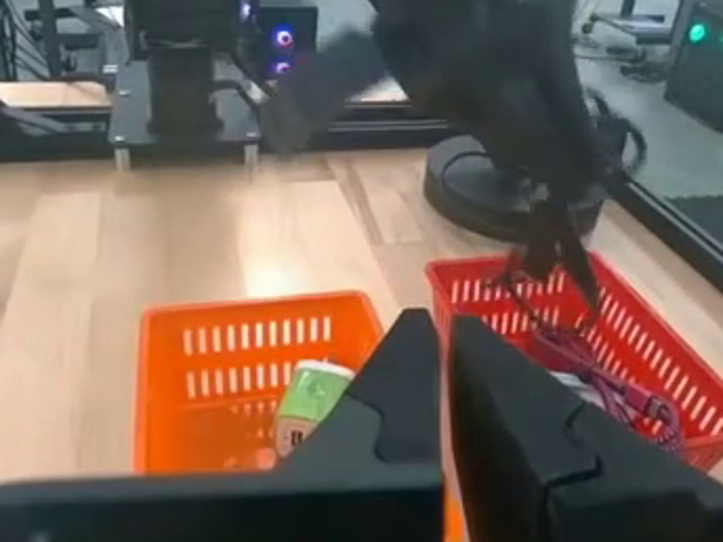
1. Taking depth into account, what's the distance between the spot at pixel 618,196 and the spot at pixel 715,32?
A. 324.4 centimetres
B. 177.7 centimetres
A
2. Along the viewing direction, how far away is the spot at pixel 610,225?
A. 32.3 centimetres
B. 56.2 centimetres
B
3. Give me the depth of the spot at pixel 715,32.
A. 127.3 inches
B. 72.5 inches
A
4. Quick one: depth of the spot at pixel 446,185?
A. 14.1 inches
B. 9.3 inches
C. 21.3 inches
C
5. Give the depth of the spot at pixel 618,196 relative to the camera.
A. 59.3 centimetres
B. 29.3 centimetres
A
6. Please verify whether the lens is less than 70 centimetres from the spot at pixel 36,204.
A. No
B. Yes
B
